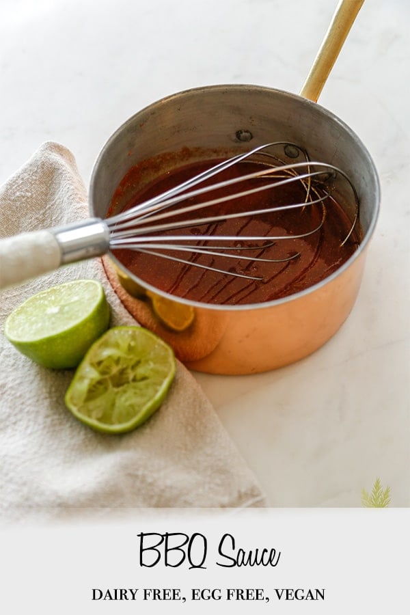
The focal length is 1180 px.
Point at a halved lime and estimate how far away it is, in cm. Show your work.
Position in the image: (121, 380)
Edges: (82, 421), (160, 339)
Apparent span = √((160 − 82)² + (421 − 339)²) = 113 px
True span ≈ 5.2 cm
Depth = focal length × true span ÷ apparent span = 1180 × 5.2 ÷ 113 = 54.3 cm
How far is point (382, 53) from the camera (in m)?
0.70
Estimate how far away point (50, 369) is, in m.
0.56
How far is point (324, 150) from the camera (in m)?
0.61
